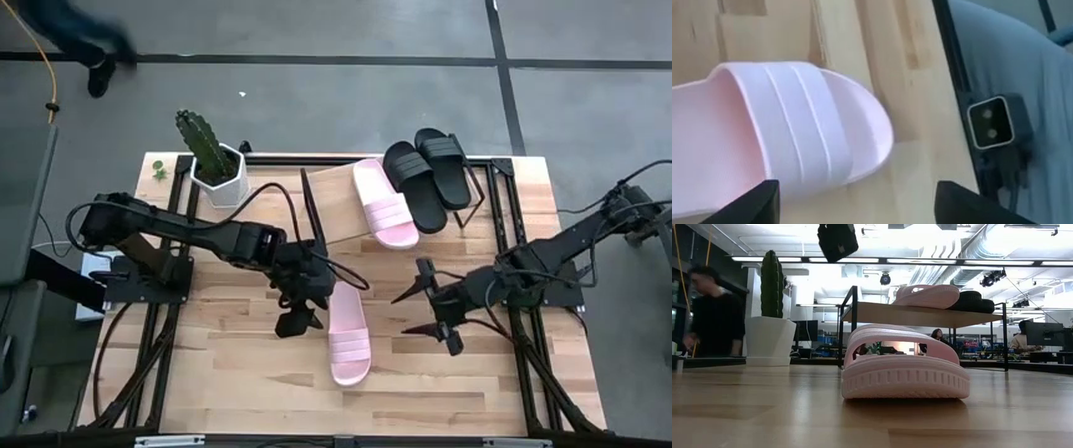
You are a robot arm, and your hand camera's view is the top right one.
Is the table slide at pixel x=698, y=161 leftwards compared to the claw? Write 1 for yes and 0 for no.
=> 1
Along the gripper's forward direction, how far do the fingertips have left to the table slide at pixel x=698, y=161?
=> 13.5 centimetres
